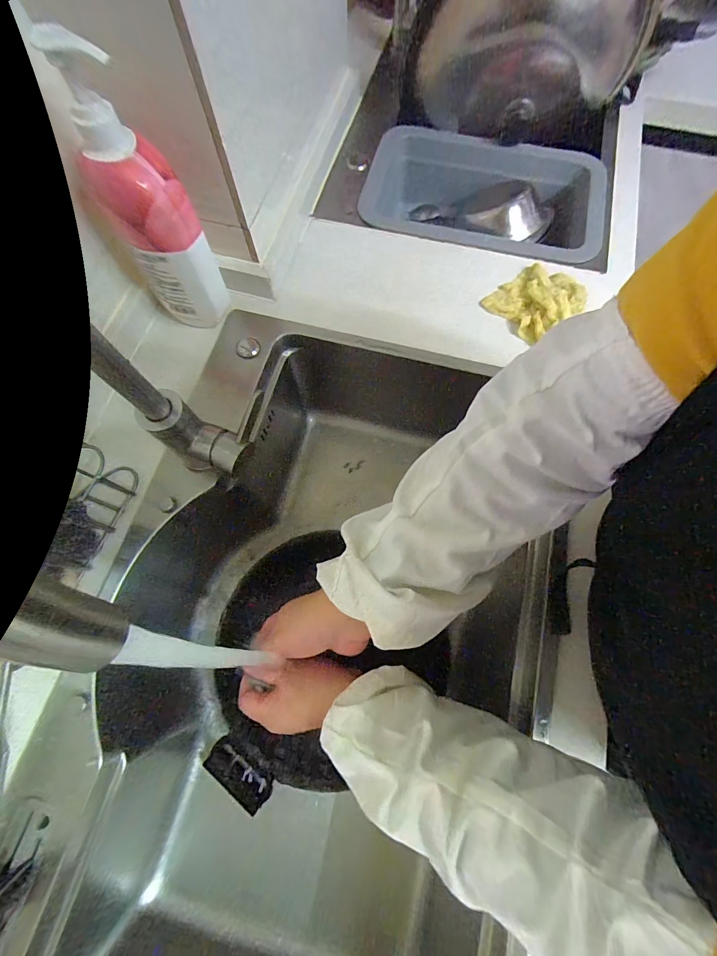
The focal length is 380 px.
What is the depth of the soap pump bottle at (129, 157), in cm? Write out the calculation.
Endpoints: (40, 23), (214, 327)
Actual size ≈ 37.2 cm
Size in pixels = √((214 − 40)² + (327 − 23)²) = 350 px
Distance from the camera = focal length × actual size ÷ size in pixels = 380 × 37.2 ÷ 350 = 40.4 cm
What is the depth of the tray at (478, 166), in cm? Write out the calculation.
Endpoints: (366, 174), (605, 216)
Actual size ≈ 42.1 cm
Size in pixels = √((605 − 366)² + (216 − 174)²) = 243 px
Distance from the camera = focal length × actual size ÷ size in pixels = 380 × 42.1 ÷ 243 = 65.8 cm
